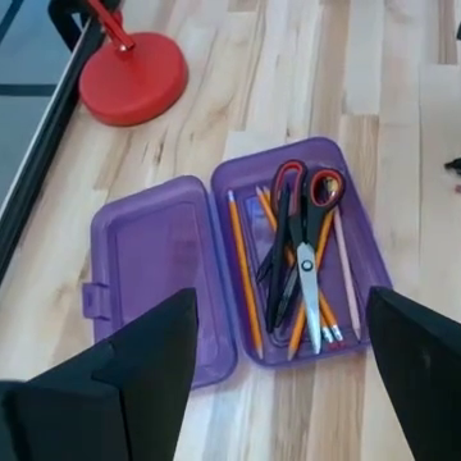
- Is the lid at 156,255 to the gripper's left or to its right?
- Left for the lid at 156,255.
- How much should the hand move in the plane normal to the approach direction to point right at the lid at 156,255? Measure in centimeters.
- Move 11.0 centimeters to the left and 11.8 centimeters down.
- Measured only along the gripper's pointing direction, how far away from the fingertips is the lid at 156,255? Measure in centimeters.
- Roughly 31.6 centimeters ahead of the tips.
